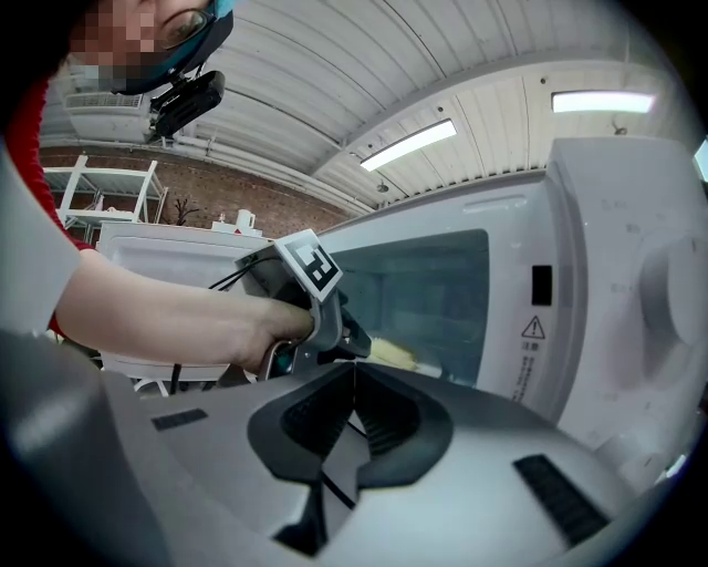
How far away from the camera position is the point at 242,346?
0.11 m

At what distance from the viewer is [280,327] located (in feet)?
0.45

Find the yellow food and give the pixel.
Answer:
(393, 352)

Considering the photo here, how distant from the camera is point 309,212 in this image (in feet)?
7.94

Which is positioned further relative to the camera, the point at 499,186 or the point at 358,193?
the point at 358,193

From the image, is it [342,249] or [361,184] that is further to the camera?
[361,184]

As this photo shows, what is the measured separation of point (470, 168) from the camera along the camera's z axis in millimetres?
1788

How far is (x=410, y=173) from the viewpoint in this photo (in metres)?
2.14

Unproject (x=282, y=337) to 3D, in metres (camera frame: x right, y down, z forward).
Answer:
(-0.065, 0.051, 0.140)

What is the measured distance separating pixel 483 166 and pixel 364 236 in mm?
2768

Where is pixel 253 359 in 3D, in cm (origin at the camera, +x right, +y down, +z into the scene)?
(-8.3, 6.5, 11.8)

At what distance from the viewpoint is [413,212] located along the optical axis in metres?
0.12

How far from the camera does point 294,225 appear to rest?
2278 millimetres

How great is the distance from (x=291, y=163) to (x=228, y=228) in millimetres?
1490

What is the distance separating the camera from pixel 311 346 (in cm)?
13.8

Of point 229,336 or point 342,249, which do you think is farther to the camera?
point 342,249

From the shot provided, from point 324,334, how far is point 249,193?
2.45m

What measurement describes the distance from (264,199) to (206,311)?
2431 millimetres
